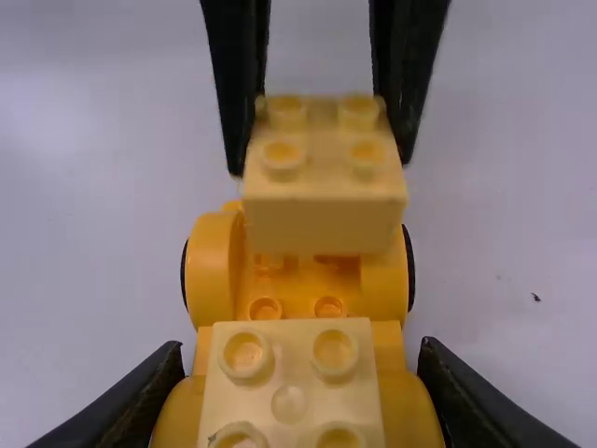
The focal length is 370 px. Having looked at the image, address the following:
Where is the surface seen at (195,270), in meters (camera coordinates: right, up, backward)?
(-0.025, -0.010, -0.087)

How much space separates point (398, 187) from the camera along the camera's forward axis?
7.1cm

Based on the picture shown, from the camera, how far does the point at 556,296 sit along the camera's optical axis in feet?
0.360

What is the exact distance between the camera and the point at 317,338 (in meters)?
0.070

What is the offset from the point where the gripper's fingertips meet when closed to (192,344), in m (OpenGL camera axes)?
(-0.033, 0.000, -0.015)

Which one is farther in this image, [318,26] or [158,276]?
[318,26]

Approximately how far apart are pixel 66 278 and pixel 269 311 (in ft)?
0.276

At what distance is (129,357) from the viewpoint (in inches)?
4.32

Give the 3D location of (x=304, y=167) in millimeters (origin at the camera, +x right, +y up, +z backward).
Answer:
(1, 12, -74)

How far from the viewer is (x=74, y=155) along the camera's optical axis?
0.538ft

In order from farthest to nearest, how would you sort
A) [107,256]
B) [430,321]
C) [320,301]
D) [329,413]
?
[107,256] > [430,321] > [320,301] > [329,413]

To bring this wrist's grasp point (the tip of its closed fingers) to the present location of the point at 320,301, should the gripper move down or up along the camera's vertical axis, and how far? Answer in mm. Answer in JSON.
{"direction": "up", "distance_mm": 17}

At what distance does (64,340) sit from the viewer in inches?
4.50

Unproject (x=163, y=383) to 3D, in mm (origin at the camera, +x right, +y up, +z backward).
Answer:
(-28, -32, -76)

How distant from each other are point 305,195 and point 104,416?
0.050m

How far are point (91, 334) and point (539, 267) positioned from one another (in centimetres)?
14.4

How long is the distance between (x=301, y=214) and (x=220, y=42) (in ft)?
0.118

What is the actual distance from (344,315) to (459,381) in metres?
0.027

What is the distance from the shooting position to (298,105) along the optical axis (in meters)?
0.084

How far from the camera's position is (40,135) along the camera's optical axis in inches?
6.85

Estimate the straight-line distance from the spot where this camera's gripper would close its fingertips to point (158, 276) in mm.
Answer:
60

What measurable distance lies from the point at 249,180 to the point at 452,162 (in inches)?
3.99

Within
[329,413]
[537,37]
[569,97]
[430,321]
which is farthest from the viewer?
[537,37]

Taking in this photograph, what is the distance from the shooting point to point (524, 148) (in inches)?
5.69

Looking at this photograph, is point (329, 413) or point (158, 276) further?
point (158, 276)

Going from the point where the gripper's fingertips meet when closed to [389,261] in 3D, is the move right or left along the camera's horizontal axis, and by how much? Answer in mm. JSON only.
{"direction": "right", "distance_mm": 21}

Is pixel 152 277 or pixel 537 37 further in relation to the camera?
pixel 537 37
